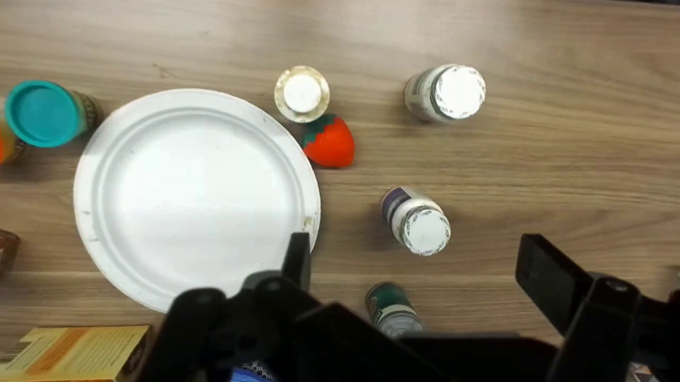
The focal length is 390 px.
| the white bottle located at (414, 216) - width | 4 centimeters |
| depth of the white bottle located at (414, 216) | 31 centimeters |
